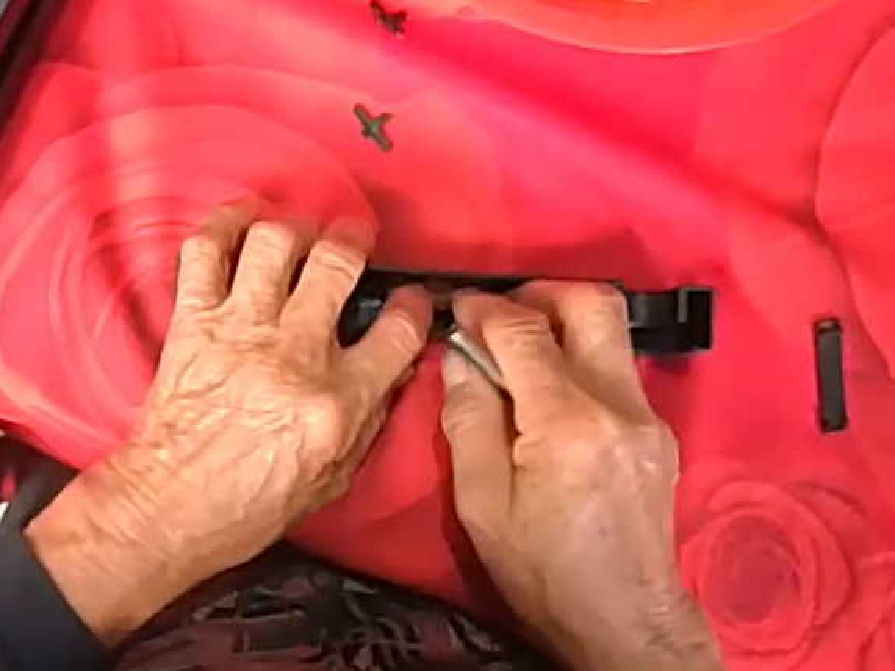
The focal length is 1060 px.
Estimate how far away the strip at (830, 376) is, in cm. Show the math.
Edges: (827, 317), (833, 435)
Real span ~ 4.7 cm
Span in pixels = sqrt((833 - 827)**2 + (435 - 317)**2) = 118 px
Depth = focal length * real span / span in pixels = 1060 * 4.7 / 118 = 42.2 cm
